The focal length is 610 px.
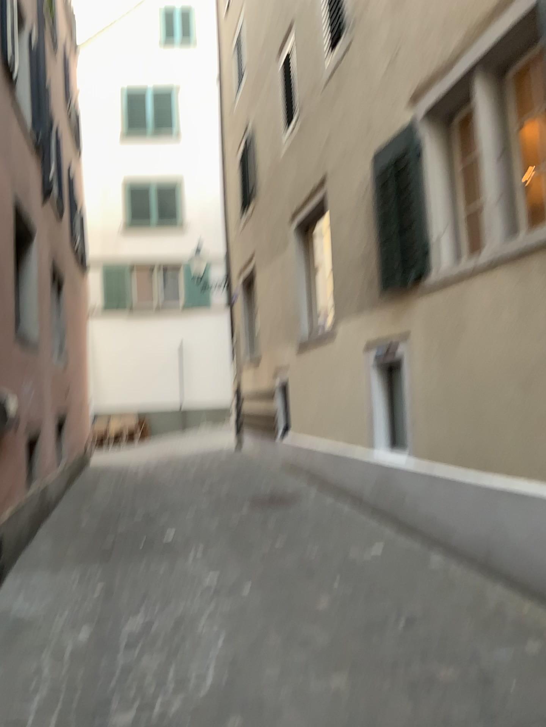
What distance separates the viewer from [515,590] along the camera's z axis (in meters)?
4.03

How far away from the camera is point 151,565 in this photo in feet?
16.3

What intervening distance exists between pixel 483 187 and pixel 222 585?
3.53 metres

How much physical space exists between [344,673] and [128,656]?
121 cm

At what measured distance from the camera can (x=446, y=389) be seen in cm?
500

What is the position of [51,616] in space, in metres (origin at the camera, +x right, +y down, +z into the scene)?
(-1.45, 1.66, 3.96)

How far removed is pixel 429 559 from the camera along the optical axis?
4742 millimetres

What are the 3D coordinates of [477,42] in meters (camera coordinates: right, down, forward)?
(1.44, -2.26, 4.32)

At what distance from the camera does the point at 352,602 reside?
3953mm

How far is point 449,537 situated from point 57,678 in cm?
307

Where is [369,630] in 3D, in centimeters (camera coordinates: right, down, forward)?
(55, 155, 351)

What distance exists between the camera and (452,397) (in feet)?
16.1

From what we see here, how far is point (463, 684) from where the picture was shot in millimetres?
2887

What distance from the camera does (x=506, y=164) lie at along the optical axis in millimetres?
4504

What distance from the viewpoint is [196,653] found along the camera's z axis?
3.37 metres
